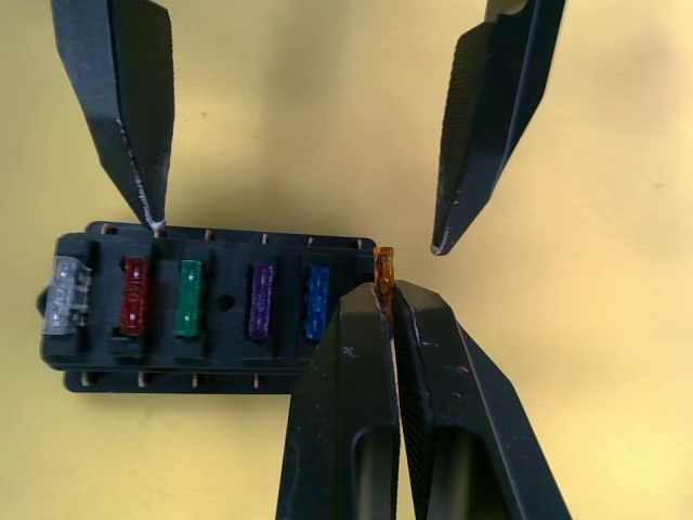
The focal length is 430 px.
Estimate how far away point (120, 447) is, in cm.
12.3
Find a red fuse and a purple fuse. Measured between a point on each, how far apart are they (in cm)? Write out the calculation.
Red fuse: pixel (135, 286), depth ≈ 11.6 cm
Purple fuse: pixel (263, 273), depth ≈ 12.1 cm
Offset in the image plane ≈ 3.4 cm
Depth offset = 12.1 - 11.6 = 0.5 cm
Distance = √(offset in the image plane² + depth offset²) = √(3.4² + 0.5²) = 3.4 cm
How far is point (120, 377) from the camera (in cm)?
12.2
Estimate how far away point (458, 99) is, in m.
0.098
